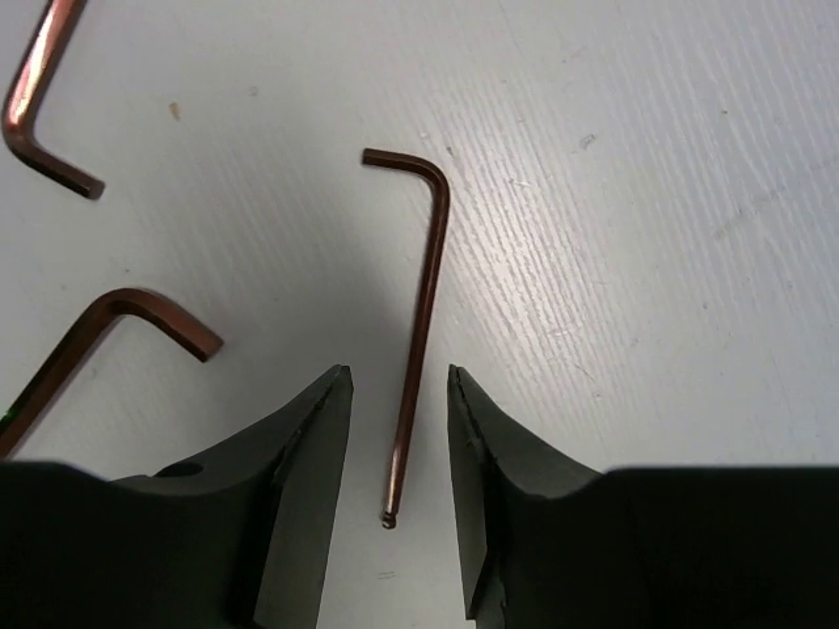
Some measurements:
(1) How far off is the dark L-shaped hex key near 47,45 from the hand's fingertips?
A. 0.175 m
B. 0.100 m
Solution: A
